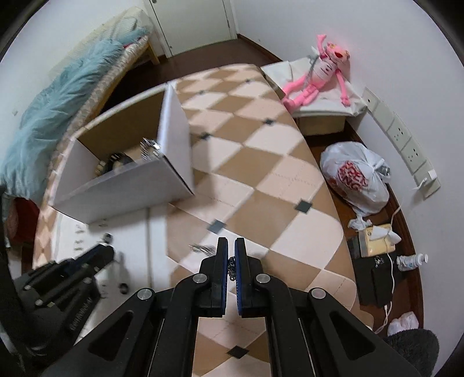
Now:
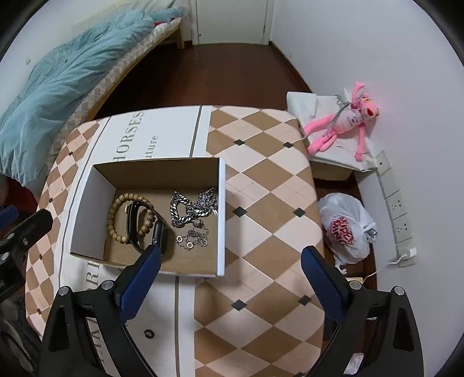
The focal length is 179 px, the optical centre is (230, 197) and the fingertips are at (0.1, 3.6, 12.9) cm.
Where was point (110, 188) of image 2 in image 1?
[95, 160]
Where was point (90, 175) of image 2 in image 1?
[73, 146]
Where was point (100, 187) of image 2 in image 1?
[84, 158]
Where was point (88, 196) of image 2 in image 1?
[72, 162]
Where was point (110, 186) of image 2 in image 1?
[94, 158]
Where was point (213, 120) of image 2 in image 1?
[178, 87]
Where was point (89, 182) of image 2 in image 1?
[73, 151]
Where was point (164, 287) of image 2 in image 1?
[136, 227]
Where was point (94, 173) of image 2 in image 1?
[78, 145]
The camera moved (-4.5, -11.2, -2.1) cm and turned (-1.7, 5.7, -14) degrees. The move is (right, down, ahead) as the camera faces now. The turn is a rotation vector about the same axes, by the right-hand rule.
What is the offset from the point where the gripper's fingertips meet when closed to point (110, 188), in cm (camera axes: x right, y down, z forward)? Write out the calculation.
Same point in image 1: (95, 160)
Lens distortion: too large to triangulate
Estimated depth ~ 22.7 cm
Right of the camera ~ -18.1 cm
Down from the camera ~ -1.4 cm
From the fingertips = (right, down, depth) - fingertips = (-18.1, -1.4, 22.7) - (0.1, 3.6, 12.9) = (-18.2, -5.0, 9.8) cm
Between the fingers? no
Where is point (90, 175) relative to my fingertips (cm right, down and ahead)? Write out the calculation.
Same point in image 1: (73, 146)
Lens distortion: too large to triangulate
Estimated depth ~ 17.7 cm
Right of the camera ~ -18.1 cm
Down from the camera ~ -2.8 cm
From the fingertips = (right, down, depth) - fingertips = (-18.1, -2.8, 17.7) - (0.1, 3.6, 12.9) = (-18.2, -6.4, 4.8) cm
Between the fingers? no
